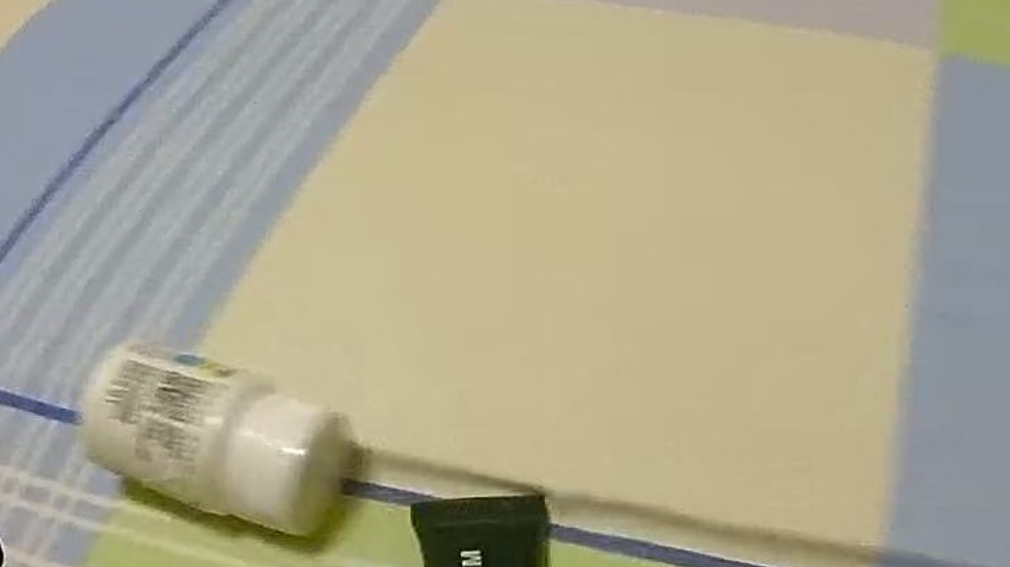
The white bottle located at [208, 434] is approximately 2.6cm in width.
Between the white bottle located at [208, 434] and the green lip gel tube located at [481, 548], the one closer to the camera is the green lip gel tube.
